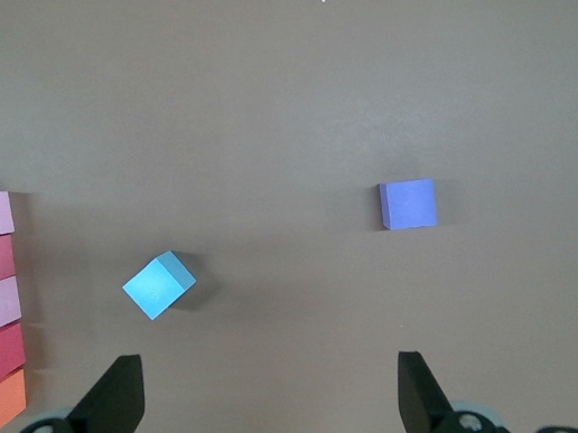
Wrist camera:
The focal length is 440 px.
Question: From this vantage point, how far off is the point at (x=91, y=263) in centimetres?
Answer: 63.4

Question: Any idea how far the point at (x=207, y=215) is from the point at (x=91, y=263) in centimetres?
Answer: 18.5

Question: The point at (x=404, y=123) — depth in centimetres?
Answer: 59.1

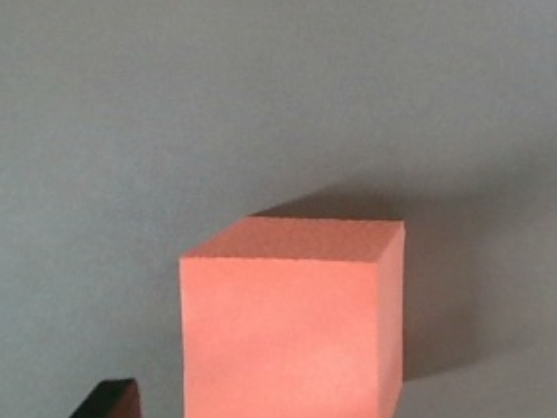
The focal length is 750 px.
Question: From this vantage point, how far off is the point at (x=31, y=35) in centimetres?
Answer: 29.9

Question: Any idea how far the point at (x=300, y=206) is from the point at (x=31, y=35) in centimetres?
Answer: 12.2

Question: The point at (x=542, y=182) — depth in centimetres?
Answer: 25.4

